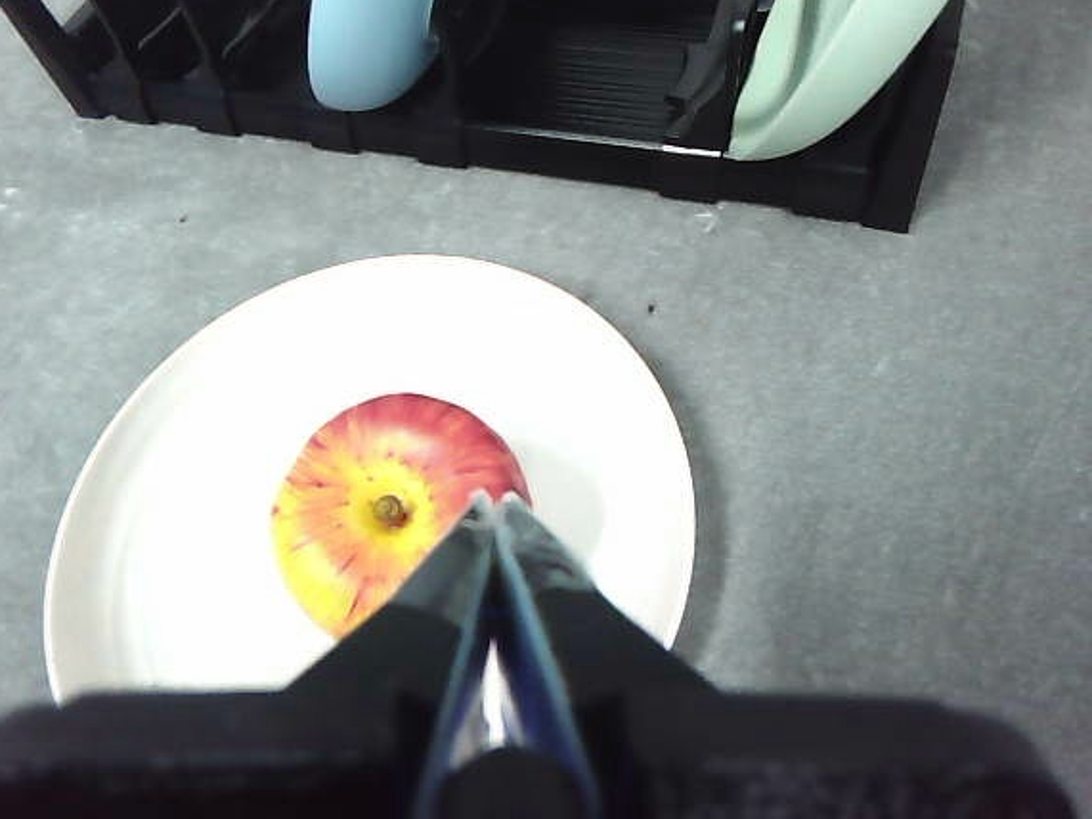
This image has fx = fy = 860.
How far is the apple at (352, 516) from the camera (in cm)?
21.6
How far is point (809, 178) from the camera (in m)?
0.316
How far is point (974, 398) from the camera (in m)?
0.275
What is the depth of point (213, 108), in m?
0.408
